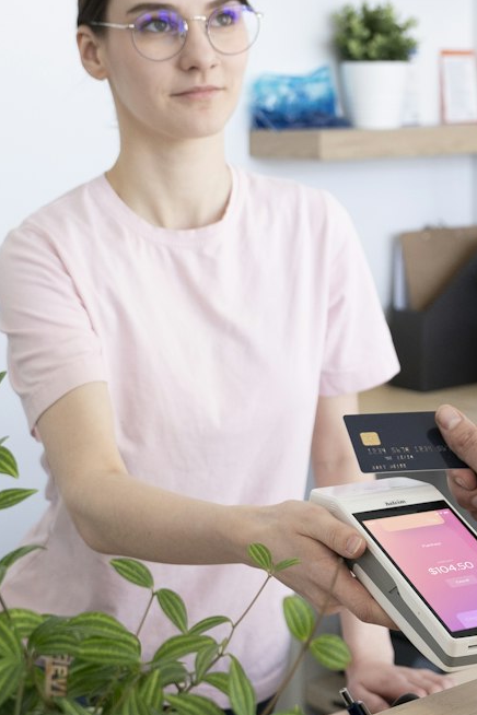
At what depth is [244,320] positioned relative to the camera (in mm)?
1870

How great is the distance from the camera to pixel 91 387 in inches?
65.7

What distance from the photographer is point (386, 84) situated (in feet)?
10.6

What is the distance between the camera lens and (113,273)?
5.96 ft

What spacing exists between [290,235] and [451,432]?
2.27ft

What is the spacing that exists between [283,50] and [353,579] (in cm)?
220

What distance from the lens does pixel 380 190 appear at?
3449mm

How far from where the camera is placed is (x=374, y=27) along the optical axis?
3.26 m

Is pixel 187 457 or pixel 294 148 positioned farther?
pixel 294 148

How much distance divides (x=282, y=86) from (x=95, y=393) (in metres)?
1.65

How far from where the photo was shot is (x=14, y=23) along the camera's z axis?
276 centimetres

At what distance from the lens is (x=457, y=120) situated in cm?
351

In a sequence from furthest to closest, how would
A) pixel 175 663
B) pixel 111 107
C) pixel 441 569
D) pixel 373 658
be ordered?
pixel 111 107
pixel 373 658
pixel 441 569
pixel 175 663

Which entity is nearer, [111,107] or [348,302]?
[348,302]

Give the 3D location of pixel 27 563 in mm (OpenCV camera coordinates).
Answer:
(-261, 255, 1869)

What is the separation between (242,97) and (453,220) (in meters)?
0.74

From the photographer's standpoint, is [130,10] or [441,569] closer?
[441,569]

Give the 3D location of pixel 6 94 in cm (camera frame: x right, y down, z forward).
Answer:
(-44, -50, 277)

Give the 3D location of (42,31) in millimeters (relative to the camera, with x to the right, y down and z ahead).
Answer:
(-375, -623, 2793)

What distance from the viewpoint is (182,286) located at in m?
1.86

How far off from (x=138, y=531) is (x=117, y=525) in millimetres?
35

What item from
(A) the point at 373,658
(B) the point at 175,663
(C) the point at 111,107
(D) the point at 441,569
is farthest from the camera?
(C) the point at 111,107

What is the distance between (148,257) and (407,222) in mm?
1756
